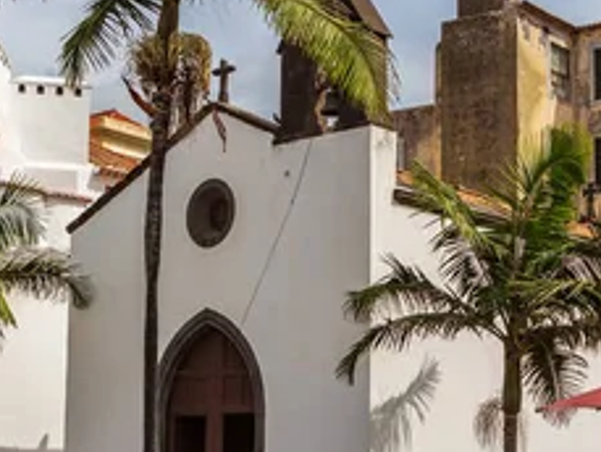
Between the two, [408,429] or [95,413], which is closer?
[408,429]

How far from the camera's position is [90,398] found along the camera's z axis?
25755 mm

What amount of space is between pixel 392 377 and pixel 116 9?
859 cm

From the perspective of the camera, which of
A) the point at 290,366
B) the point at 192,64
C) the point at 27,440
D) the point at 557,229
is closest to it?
the point at 192,64

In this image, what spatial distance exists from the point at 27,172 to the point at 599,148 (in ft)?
57.8

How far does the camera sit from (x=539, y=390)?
19.0m

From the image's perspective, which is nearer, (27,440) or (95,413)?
(95,413)

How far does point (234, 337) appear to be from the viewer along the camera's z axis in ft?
76.6

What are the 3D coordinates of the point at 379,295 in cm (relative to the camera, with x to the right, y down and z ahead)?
(117, 103, 1924)

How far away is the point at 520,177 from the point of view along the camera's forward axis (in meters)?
19.3

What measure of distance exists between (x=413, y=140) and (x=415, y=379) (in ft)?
66.9

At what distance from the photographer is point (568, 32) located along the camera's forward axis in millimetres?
41154

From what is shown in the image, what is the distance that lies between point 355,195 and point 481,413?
473 cm

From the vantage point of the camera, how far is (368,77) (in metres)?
14.9

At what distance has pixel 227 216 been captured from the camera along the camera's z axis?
24.1 m

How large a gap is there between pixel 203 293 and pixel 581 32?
21.6m

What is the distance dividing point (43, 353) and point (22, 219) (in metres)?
5.59

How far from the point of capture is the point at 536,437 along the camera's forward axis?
2467cm

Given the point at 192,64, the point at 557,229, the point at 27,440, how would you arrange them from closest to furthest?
the point at 192,64
the point at 557,229
the point at 27,440

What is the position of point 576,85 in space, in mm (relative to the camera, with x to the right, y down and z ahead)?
(8775, -4491, 41085)

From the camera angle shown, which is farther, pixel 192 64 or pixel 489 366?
pixel 489 366

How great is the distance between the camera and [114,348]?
25.6 m

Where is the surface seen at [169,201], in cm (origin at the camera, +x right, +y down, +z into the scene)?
(-247, -47, 2539)
